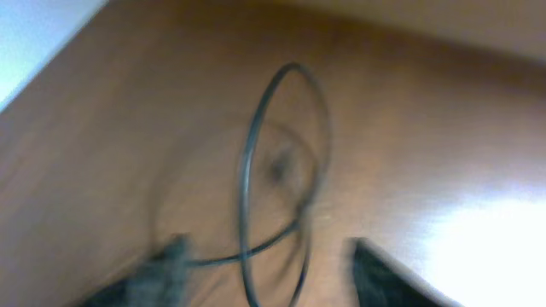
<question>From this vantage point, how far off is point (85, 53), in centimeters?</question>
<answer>42.9</answer>
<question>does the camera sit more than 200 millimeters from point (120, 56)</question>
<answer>Yep</answer>
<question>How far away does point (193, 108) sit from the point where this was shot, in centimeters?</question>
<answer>36.3</answer>
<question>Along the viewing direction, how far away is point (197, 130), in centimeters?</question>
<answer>34.8</answer>
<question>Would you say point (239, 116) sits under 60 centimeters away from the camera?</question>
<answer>Yep</answer>
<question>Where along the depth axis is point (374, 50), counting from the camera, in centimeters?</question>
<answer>36.9</answer>
